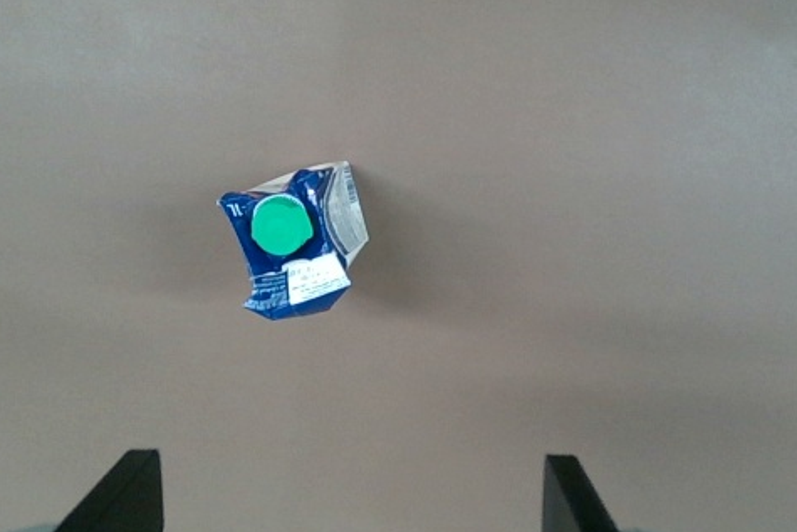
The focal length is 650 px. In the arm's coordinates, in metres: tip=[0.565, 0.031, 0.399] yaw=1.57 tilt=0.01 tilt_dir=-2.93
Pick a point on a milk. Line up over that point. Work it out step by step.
Milk: at (292, 244)
Going straight down, the gripper lands at: (386, 254)
Offset right in the picture ≈ -0.048 m
Offset up in the picture ≈ 0.034 m
Picture right, in the arm's axes = (cos(yaw), sin(yaw)) = (cos(1.57), sin(1.57)) = (0.001, 1.000)
Picture up, in the arm's axes = (-sin(yaw), cos(yaw)) = (-1.000, 0.001)
Move = offset right * picture right + offset up * picture up = -0.048 * (0.001, 1.000) + 0.034 * (-1.000, 0.001) = (-0.034, -0.048) m
Goal = tip + move = (0.565, 0.031) + (-0.034, -0.048) = (0.531, -0.017) m
Distance to move = sqrt((-0.034)^2 + (-0.048)^2) = 0.059 m
Lined up to begin with (within 0.02 m)? 0.059 >= 0.02, so no
